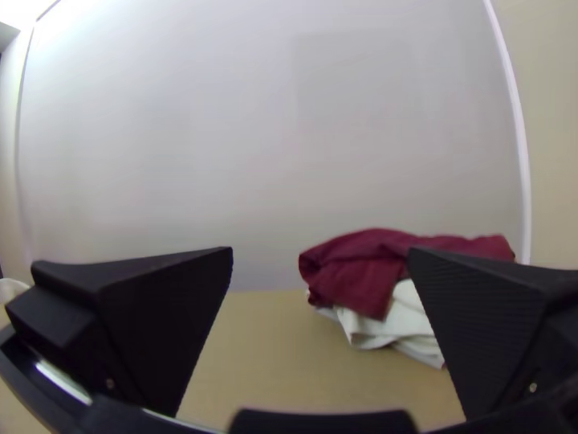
Query: which of pixel (441, 386) and pixel (407, 225) does the camera see from farther away
Answer in a sentence.
Result: Pixel (407, 225) is further.
Query: From where this photo was taken, how far away is pixel (404, 144)? Give it in inches. A rough figure will do. Tell me briefly.
Result: About 23 inches.
Query: Which is closer to where the photo was taken from, pixel (526, 128) or pixel (189, 24)? Tell me briefly.
Result: Going with pixel (526, 128).
Query: Say the depth of pixel (121, 42). Give it in inches. A rough figure will do. Answer in a sentence.
Result: Its depth is about 25 inches.
Query: From the camera, how far is pixel (365, 223)? Give it in inches. A rough figure will do. Answer in a sentence.
Result: The depth is 25 inches.
